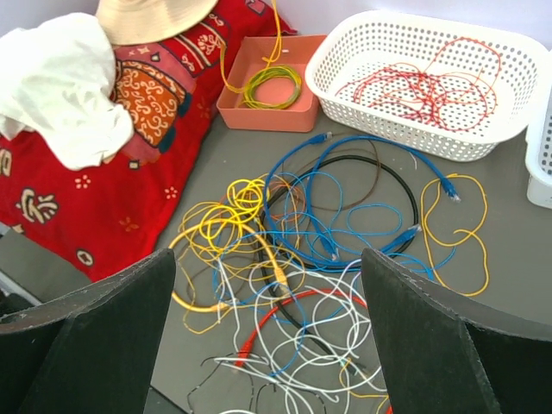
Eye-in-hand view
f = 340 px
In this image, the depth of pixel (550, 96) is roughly 483 mm.
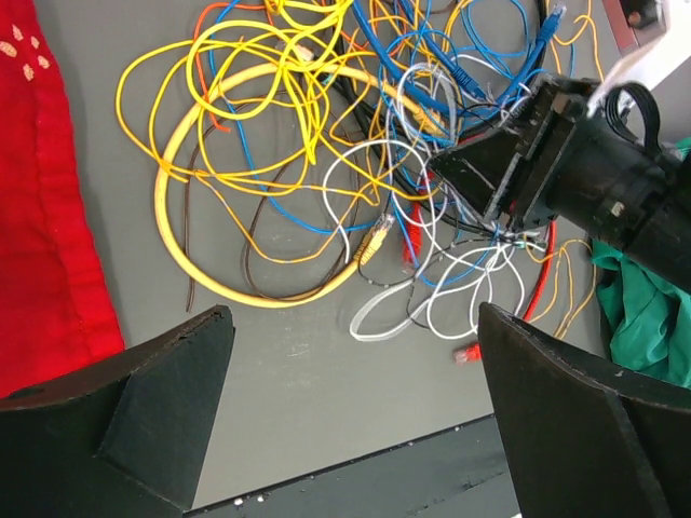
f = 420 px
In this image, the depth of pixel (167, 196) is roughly 254 mm.
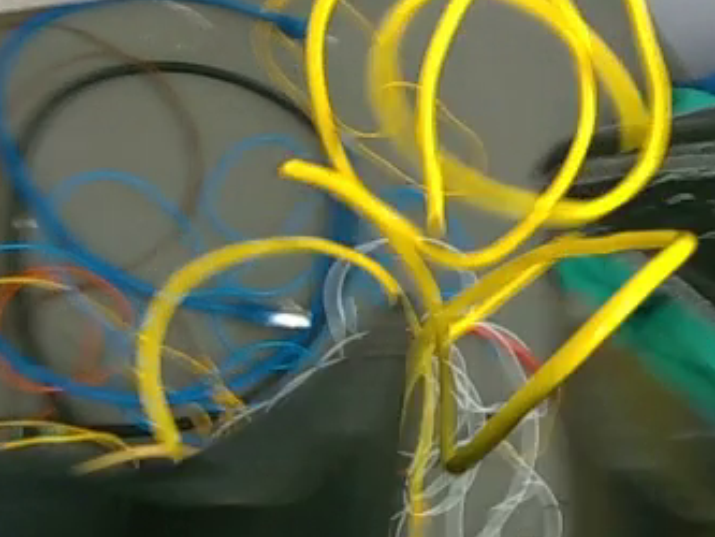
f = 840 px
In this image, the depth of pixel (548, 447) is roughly 573 mm.
